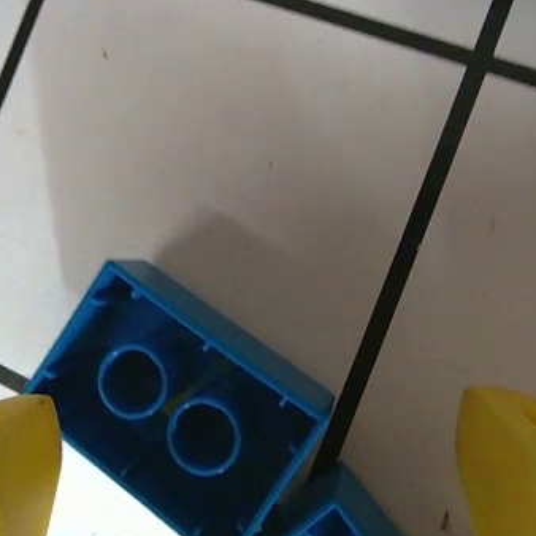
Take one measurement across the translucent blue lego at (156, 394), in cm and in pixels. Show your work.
Actual size ≈ 4.7 cm
Edges: (66, 330), (284, 485)
Apparent size = √((284 − 66)² + (485 − 330)²) = 267 px
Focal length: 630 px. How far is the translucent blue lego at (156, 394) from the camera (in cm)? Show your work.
Distance = focal length × actual size / apparent size = 630 × 4.7 / 267 = 11.1 cm
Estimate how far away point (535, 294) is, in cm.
12.0
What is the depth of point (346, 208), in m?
0.13
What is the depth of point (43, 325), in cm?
14.0
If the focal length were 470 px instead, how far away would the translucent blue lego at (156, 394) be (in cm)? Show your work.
Distance = focal length × actual size / apparent size = 470 × 4.7 / 267 = 8.3 cm
